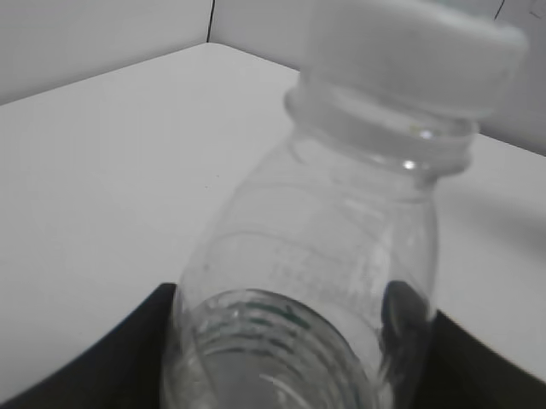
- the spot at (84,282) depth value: 198 mm.
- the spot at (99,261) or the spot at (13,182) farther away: The spot at (13,182).
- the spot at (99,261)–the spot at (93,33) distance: 265 mm.
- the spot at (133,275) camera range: 207 mm.
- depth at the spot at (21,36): 324 mm.
